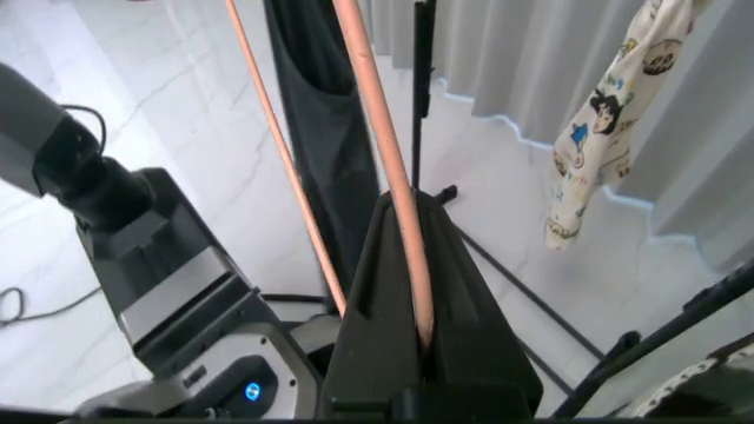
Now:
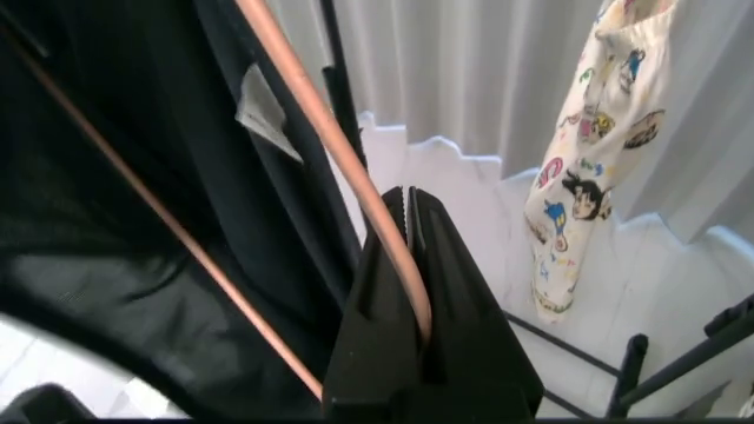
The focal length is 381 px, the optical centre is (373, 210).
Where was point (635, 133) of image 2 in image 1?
[654, 56]
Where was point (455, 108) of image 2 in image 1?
[526, 91]
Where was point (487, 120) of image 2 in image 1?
[552, 108]
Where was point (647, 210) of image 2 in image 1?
[682, 229]
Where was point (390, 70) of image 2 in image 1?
[476, 40]
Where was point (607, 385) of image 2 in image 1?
[588, 364]
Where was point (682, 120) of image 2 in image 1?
[742, 141]
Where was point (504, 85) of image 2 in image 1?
[579, 76]
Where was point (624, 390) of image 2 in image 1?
[603, 367]
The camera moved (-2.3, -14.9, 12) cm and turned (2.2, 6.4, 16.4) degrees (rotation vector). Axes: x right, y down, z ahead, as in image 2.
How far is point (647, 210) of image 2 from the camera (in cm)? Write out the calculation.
Match in image 1: (682, 229)
Lens distortion: small
Without the rotation = (682, 229) rotated by (-2.2, -6.4, -16.4) degrees = (613, 166)
Parallax in y = 166 - 210 = -44 px
Pixels from centre = 166 - 210 = -44 px
Depth = (focal length · move down - pixels from centre · move ahead) / parallax = (381 · (-14.9) - (-44) · 12) / (-44) = (-5676.9 - (-528)) / (-44) = -5148.9 / (-44) = 117.0 cm
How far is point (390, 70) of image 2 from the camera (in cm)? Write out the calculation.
Match in image 1: (476, 40)
Lens distortion: small
Without the rotation = (476, 40) rotated by (-2.2, -6.4, -16.4) degrees = (383, 44)
Parallax in y = 44 - 70 = -26 px
Pixels from centre = 44 - 210 = -166 px
Depth = (focal length · move down - pixels from centre · move ahead) / parallax = (381 · (-14.9) - (-166) · 12) / (-26) = (-5676.9 - (-1992)) / (-26) = -3684.9 / (-26) = 141.7 cm
